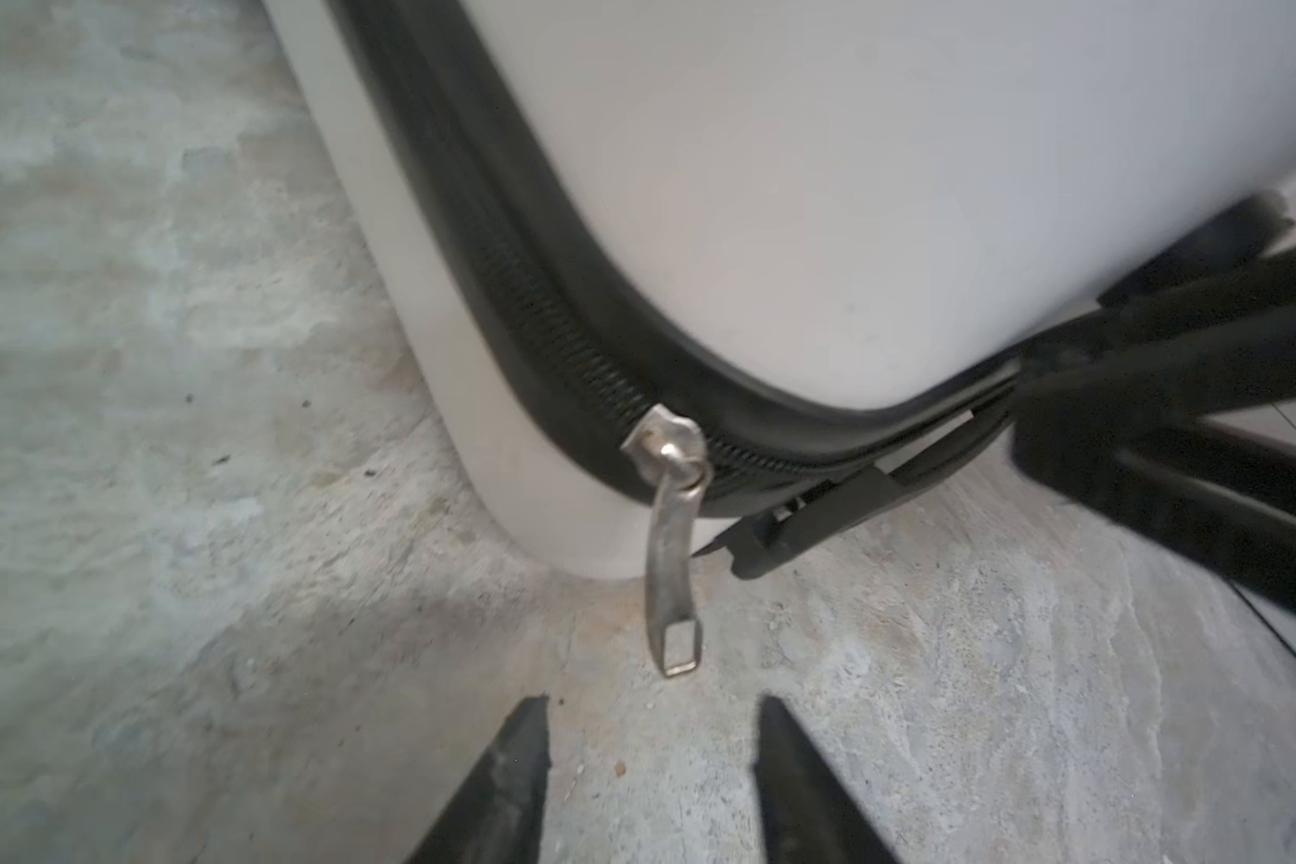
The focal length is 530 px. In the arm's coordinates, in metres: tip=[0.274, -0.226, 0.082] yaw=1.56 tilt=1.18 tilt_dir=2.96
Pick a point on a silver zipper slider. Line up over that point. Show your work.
Silver zipper slider: pixel (664, 447)
Going straight down, the gripper lands at: (541, 780)
Gap right in the image ≈ -0.015 m (measured in the arm's xy plane; from this camera angle, the point appears right of the landing spot)
Gap up in the image ≈ 0.025 m
Image right, in the arm's axes = (cos(yaw), sin(yaw)) = (cos(1.56), sin(1.56)) = (0.011, 1.000)
Image up, in the arm's axes = (-sin(yaw), cos(yaw)) = (-1.000, 0.011)
Move = gap right × image right + gap up × image up = -0.015 × (0.011, 1.000) + 0.025 × (-1.000, 0.011) = (-0.025, -0.015) m
Goal = tip + move = (0.274, -0.226) + (-0.025, -0.015) = (0.249, -0.241) m
Length of the move = √((-0.025)² + (-0.015)²) = 0.029 m
Lined up already (within 0.02 m)? 0.029 ≥ 0.02, so no
